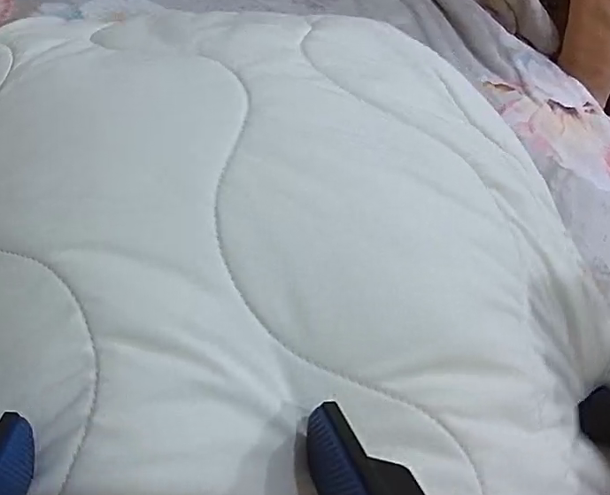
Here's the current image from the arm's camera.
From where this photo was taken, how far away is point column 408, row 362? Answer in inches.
~5.5 inches.
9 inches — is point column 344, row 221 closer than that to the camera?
Yes.
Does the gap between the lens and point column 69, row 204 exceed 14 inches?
No.
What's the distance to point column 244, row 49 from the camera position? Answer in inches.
~7.7 inches.
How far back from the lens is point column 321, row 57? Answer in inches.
~8.1 inches.
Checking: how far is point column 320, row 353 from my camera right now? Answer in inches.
~5.3 inches.
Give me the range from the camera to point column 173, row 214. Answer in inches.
~5.7 inches.
